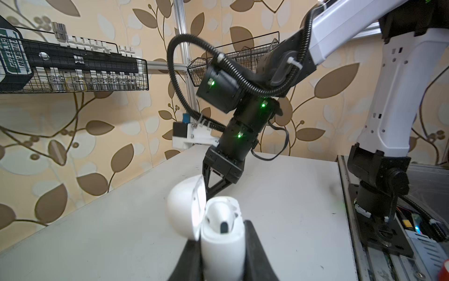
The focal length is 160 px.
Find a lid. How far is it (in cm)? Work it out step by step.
Pixel: (186, 199)
Edge pixels: (166, 202), (204, 208)
Apparent size = sqrt((204 - 166)^2 + (208 - 202)^2) = 38 px
Physical size: about 1.9 cm
Depth = focal length * physical size / apparent size = 160 * 1.9 / 38 = 8.0 cm
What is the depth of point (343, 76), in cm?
55.1
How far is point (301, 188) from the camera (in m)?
0.462
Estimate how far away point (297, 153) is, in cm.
71.0
